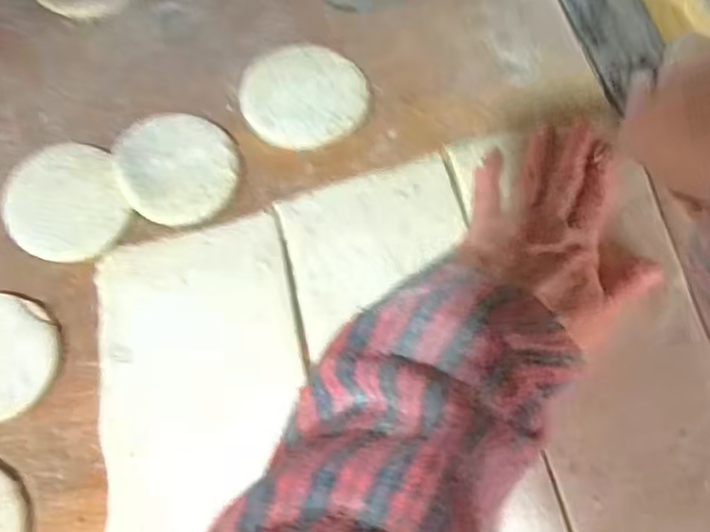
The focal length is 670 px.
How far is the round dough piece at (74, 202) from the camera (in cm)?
41.2
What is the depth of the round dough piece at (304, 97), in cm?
43.2
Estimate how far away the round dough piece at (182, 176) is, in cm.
41.4
